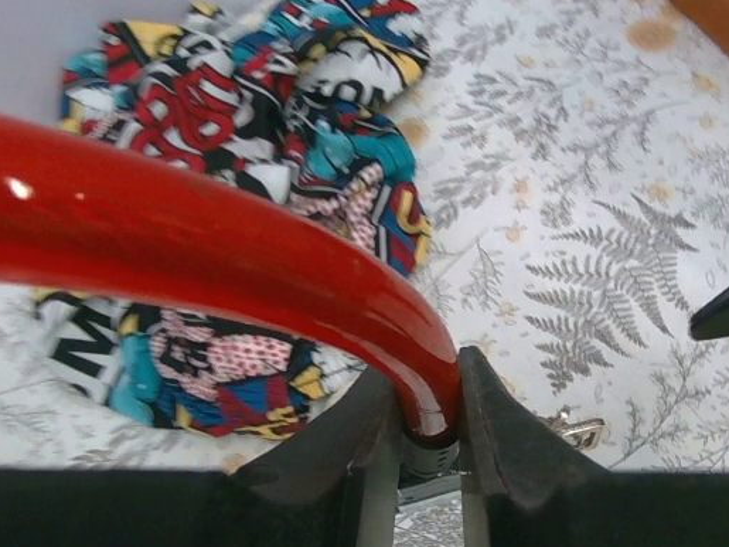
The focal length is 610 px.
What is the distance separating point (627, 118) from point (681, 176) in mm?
65

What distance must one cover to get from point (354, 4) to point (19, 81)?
0.28m

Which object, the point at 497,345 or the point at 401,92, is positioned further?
the point at 401,92

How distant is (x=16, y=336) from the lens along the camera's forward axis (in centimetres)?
44.7

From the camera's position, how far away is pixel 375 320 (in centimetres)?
7.9

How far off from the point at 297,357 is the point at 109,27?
31.9 centimetres

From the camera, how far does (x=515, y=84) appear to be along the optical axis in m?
0.48

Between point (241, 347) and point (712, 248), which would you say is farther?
point (712, 248)

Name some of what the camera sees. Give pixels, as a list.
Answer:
- red cable lock (121, 231)

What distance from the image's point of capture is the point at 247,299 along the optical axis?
0.205 ft

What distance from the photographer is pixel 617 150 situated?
0.43 meters

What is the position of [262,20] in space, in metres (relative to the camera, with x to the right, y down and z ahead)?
(-0.089, -0.227, 0.561)

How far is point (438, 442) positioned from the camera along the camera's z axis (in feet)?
0.39

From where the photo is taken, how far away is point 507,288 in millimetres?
393

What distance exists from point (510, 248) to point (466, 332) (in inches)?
2.70

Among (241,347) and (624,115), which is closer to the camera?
(241,347)

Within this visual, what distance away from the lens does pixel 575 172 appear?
1.404ft

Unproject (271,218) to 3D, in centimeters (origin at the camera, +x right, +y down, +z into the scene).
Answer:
(-0.9, -0.6, 6.4)
